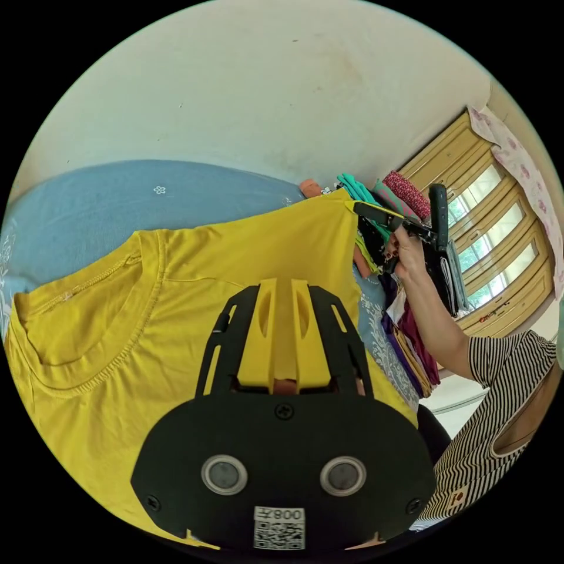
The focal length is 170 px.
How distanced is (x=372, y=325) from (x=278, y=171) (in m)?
0.807

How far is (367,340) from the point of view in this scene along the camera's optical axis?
1.550ft

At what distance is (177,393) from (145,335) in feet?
0.308

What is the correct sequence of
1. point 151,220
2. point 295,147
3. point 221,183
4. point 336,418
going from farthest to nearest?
point 295,147 → point 221,183 → point 151,220 → point 336,418

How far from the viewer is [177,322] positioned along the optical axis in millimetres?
215

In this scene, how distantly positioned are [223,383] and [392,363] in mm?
667

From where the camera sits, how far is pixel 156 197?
0.276 metres

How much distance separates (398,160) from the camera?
3.649 feet

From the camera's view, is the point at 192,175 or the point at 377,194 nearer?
the point at 192,175

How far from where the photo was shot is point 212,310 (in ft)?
0.846

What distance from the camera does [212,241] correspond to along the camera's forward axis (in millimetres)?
309

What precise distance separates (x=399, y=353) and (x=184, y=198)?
0.893m

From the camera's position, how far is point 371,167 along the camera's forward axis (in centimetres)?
104.1

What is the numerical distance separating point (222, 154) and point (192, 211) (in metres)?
0.355

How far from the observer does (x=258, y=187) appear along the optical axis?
0.560 m

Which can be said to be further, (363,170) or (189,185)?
(363,170)

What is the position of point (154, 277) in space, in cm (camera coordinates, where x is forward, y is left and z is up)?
(21.2, 20.7, 1.4)

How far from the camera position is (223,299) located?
27.8 cm

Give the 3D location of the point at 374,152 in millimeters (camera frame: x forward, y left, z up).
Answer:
(885, -671, 1005)

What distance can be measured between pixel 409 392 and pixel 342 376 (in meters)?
0.747

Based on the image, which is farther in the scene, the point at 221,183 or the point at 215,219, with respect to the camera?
the point at 221,183

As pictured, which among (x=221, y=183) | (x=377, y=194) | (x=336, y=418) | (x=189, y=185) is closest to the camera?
(x=336, y=418)

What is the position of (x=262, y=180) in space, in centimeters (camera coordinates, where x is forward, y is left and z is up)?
(61.3, 9.7, 45.0)
